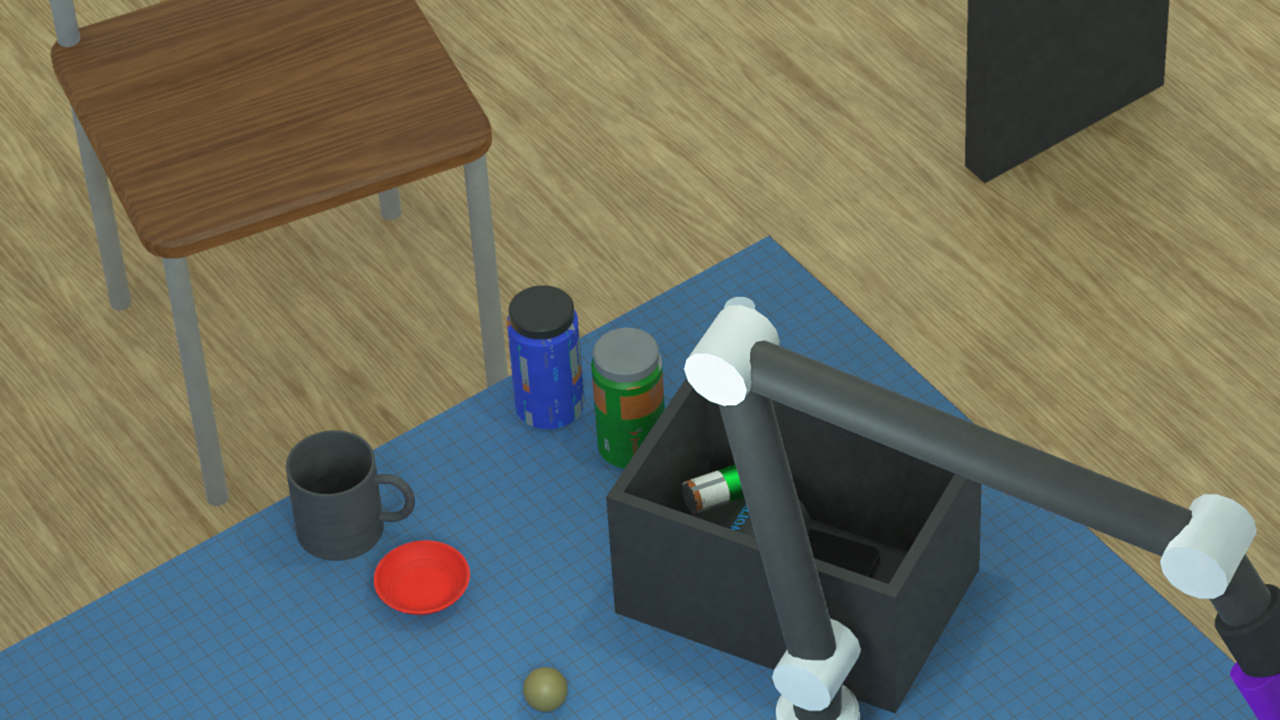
Question: How wide is the bowl @ (x=421, y=577), for grasping purposes in meters?
Answer: Side to side, the width of the bowl @ (x=421, y=577) is about 0.09 meters.

Question: Let's figure out how wide the jar @ (x=545, y=357) is. In meters, please.
Answer: To grasp the jar @ (x=545, y=357), the gripper must open about 0.07 meters.

Question: In this image, is the mug @ (x=339, y=495) narrower than 0.05 meters? Return a boolean.
Answer: False

